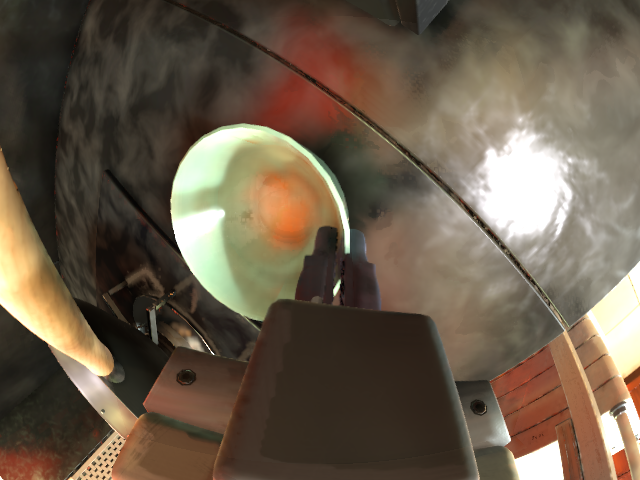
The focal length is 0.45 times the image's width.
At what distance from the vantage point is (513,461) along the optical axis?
3.7 centimetres

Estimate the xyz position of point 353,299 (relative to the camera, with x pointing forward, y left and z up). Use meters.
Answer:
(0.105, -0.013, -0.022)

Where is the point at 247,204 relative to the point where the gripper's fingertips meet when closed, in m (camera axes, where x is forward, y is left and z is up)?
(0.038, 0.065, 0.027)

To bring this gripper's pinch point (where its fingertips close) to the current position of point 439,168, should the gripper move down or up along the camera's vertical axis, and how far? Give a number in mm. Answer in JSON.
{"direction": "up", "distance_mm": 44}

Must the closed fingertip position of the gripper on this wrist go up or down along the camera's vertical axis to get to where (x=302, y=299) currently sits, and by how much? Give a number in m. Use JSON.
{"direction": "down", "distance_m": 0.021}

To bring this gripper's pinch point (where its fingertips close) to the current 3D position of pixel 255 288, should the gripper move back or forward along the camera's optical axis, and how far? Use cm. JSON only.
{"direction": "forward", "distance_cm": 2.6}

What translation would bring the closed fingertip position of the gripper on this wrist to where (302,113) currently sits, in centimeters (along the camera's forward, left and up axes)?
(0.8, 2.3, 8.4)

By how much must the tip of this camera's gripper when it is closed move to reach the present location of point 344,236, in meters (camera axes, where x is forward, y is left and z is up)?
(-0.034, 0.000, 0.002)

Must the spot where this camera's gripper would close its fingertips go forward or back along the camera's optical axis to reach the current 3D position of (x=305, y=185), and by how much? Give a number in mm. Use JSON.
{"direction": "forward", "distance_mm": 22}

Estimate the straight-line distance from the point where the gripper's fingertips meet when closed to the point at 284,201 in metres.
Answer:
0.056

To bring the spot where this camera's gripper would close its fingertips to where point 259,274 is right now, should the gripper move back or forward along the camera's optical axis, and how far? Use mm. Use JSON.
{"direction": "forward", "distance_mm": 36}

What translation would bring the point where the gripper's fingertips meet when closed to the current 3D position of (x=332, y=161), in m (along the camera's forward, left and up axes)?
(0.015, 0.003, 0.052)

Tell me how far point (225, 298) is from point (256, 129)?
0.113 meters

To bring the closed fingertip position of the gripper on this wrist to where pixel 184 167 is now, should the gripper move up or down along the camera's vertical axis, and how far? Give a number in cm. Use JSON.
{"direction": "up", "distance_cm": 4.4}

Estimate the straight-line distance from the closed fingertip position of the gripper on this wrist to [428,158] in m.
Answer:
0.075

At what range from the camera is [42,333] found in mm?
54

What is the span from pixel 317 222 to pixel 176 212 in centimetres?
9.6

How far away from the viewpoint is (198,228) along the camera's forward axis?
0.187m

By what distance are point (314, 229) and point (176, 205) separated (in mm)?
96

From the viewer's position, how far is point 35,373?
52.4 centimetres
